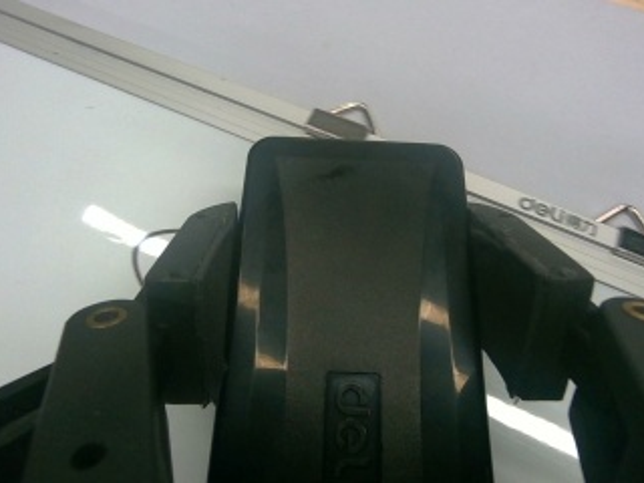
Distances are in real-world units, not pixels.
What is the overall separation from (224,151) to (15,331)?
0.073 metres

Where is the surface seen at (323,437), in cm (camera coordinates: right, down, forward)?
(0.0, 3.2, 7.2)

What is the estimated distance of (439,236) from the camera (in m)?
0.090

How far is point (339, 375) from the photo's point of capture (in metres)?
0.076

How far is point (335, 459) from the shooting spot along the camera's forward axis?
70mm

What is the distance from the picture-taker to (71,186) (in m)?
0.125

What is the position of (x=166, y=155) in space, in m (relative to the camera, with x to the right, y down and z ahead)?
(-0.046, -0.025, 0.130)

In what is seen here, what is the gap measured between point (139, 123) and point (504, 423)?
13.1 cm

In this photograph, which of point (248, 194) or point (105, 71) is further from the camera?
point (105, 71)

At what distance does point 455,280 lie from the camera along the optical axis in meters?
0.087

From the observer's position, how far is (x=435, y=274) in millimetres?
86

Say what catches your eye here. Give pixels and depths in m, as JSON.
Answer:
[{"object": "black eraser", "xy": [355, 302], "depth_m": 0.082}]

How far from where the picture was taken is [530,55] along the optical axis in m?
0.162

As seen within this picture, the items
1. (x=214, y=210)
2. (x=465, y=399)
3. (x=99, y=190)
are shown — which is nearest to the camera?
(x=465, y=399)

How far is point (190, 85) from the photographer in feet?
0.450

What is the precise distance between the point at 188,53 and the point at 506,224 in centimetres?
12.4

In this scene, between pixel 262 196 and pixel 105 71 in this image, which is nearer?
pixel 262 196

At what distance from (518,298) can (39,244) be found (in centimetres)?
11.9
